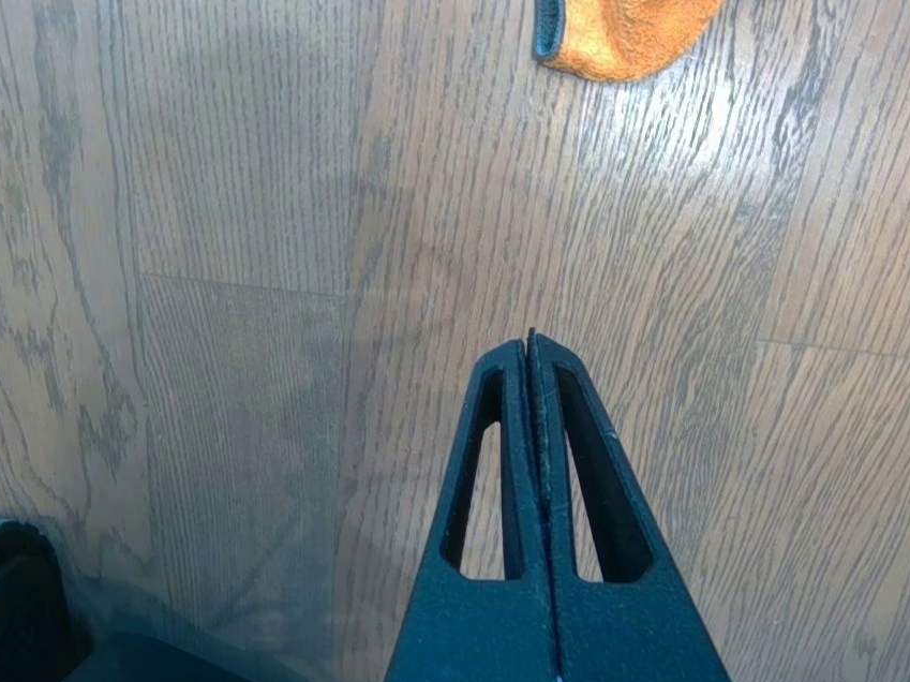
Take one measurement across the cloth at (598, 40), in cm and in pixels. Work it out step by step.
Real size ≈ 8.2 cm
Endpoints: (535, 40), (695, 40)
Size in pixels = 695 - 535 = 160 px
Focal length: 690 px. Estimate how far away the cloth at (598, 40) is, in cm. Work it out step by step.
Depth = focal length * real size / size in pixels = 690 * 8.2 / 160 = 35.4 cm
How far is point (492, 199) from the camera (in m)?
0.400
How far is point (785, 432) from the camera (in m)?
0.455
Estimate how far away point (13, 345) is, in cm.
43.9
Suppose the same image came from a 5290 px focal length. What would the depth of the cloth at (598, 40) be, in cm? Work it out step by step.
Depth = focal length * real size / size in pixels = 5290 * 8.2 / 160 = 271.1 cm
